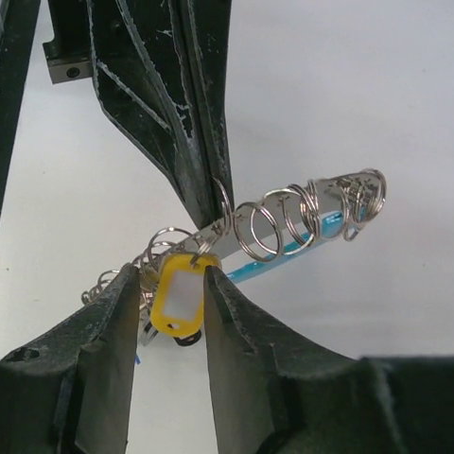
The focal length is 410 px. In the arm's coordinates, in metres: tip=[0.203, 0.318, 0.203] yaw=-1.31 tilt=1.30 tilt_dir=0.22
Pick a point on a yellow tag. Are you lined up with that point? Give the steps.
Yellow tag: pixel (176, 316)
Going straight down, the gripper lands at: (168, 279)
Offset right in the image ≈ 0.005 m
Offset up in the image ≈ -0.011 m
Image right, in the arm's axes = (cos(yaw), sin(yaw)) = (cos(-1.31), sin(-1.31)) = (0.258, -0.966)
Image up, in the arm's axes = (-sin(yaw), cos(yaw)) = (0.966, 0.258)
Move = offset right · image right + offset up · image up = 0.005 · (0.258, -0.966) + (-0.011) · (0.966, 0.258) = (-0.009, -0.008) m
Goal = tip + move = (0.203, 0.318) + (-0.009, -0.008) = (0.194, 0.310) m
Distance to move = √((-0.009)² + (-0.008)²) = 0.012 m
Lined up (within 0.02 m)? 0.012 < 0.02, so yes
